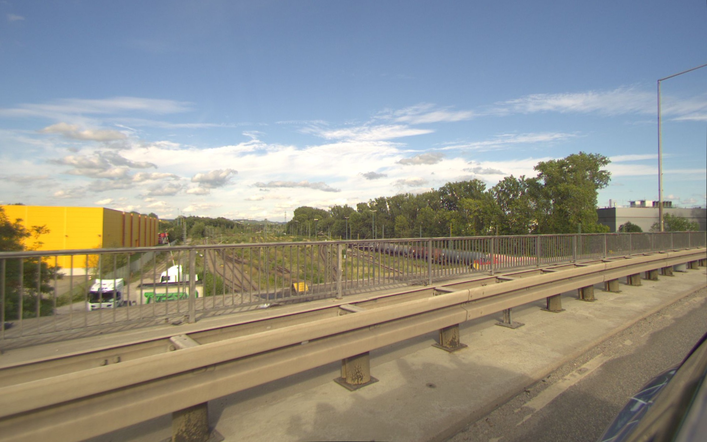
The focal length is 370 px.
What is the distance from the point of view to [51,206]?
7351cm

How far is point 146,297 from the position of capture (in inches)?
1543

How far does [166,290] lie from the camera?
131 ft

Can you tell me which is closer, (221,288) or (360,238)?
(360,238)

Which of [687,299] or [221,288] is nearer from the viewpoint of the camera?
[687,299]

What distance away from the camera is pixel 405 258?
7.46m

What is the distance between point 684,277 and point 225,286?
5935cm

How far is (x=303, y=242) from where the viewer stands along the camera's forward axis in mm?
5873

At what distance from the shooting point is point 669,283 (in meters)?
8.10

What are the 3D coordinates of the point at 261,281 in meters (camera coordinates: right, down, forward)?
(-15.57, 11.11, 65.29)

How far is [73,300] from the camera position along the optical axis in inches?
1798

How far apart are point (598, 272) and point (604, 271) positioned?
0.21 metres

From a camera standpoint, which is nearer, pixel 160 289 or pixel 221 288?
pixel 160 289

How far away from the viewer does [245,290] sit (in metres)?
56.9

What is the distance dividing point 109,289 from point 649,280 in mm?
42617

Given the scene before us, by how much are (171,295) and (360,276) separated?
120ft

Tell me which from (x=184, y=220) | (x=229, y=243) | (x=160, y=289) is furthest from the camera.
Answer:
(x=160, y=289)

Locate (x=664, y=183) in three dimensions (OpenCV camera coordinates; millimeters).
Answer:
(15667, -1586, 18156)

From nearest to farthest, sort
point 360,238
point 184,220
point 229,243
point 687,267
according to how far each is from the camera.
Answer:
point 229,243 → point 360,238 → point 687,267 → point 184,220

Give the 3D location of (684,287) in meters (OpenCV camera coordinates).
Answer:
(7.12, 1.45, 7.76)

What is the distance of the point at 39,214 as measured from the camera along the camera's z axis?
72.9 m

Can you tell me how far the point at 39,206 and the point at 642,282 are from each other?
309ft

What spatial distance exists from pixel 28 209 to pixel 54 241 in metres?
7.44
